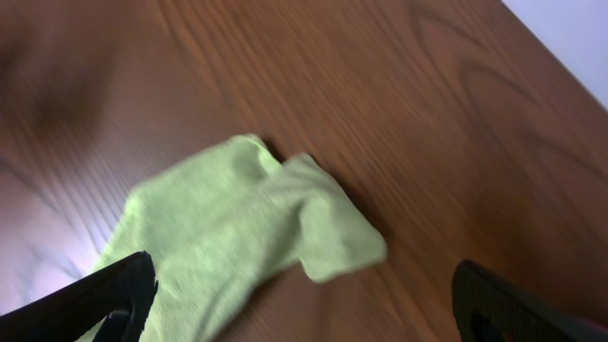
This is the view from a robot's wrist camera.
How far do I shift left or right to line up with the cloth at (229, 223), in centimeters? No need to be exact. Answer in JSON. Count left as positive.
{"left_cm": 5}
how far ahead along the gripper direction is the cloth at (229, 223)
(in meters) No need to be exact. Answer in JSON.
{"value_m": 0.11}
